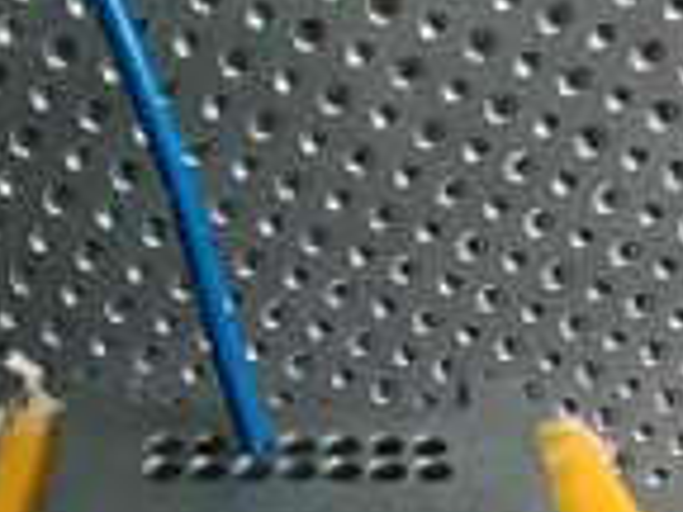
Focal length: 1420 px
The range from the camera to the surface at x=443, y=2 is 36.4 centimetres.
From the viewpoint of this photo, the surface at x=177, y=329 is 41.2 centimetres away.
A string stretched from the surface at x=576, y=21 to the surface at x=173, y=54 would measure 10.4 centimetres.
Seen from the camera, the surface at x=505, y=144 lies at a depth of 39.0 centimetres.
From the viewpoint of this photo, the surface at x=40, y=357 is 41.3 centimetres away.
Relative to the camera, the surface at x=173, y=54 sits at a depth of 36.3 centimetres.
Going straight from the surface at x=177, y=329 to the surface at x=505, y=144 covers 10.8 centimetres.
